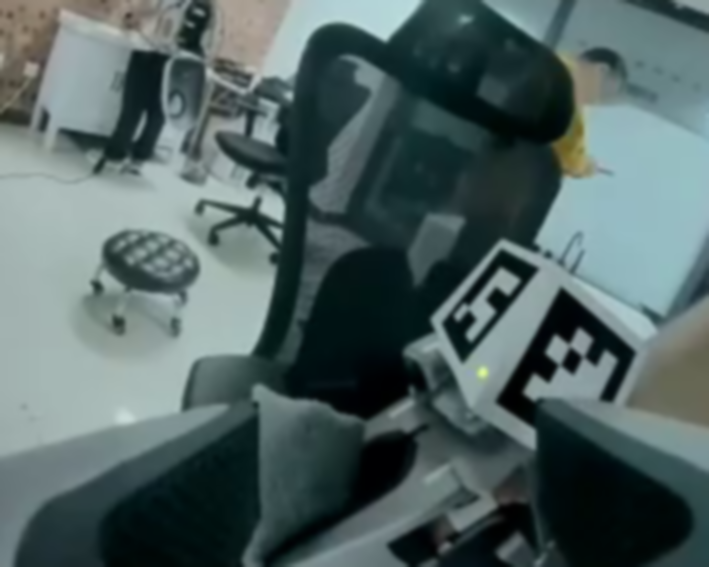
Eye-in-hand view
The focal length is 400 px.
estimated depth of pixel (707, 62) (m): 1.94
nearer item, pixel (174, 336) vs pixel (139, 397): pixel (139, 397)
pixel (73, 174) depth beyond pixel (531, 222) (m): 1.43
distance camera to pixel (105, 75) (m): 2.25
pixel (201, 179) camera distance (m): 2.94
